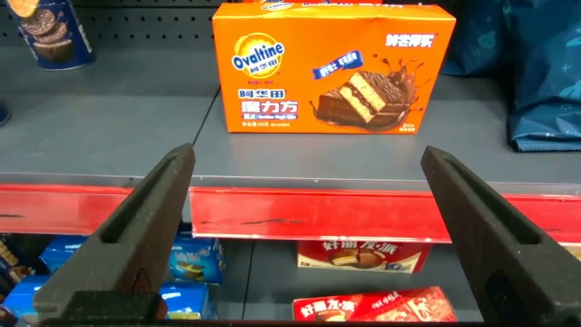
Length of the straight line joining the surface at column 484, row 103 and the surface at column 330, row 260?
about 0.408 m

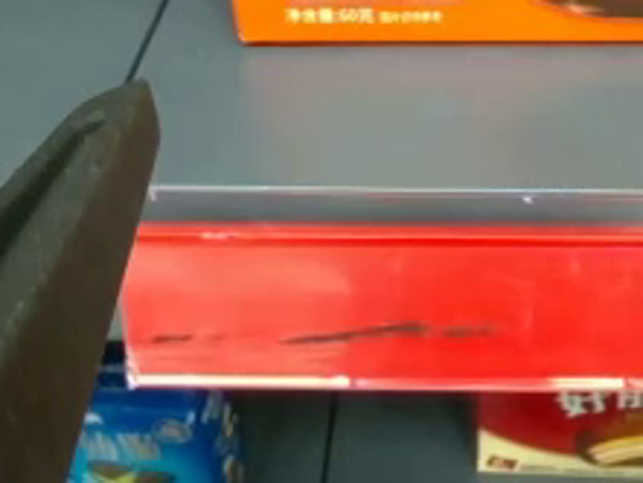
Length of the straight line joining the surface at column 461, row 440 and the surface at column 443, row 199?
about 0.440 m

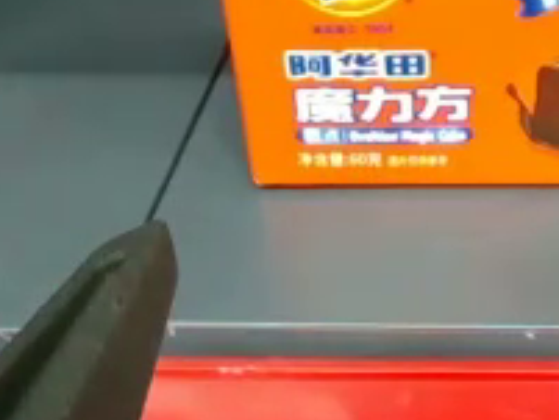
Length of the straight line joining the surface at column 357, row 346 and the surface at column 371, row 329?
about 0.006 m

